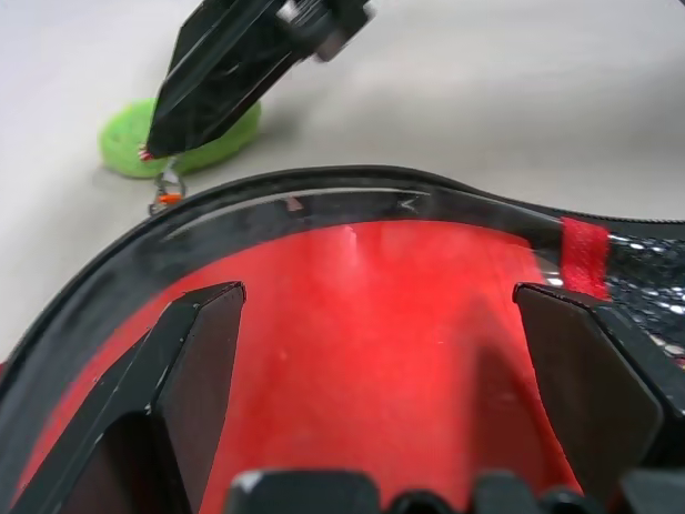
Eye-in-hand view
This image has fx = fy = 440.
Prompt: please estimate depth for the spot at [463, 194]
Response: 5.5 inches.

Prompt: Give the depth of the spot at [393, 248] relative to the camera.
Response: 5.1 inches.

Prompt: Estimate how far from the lens the spot at [612, 284] is.
Response: 4.8 inches.

Prompt: Where along the depth axis is the spot at [279, 417], counting from the camera?
Response: 4.0 inches.

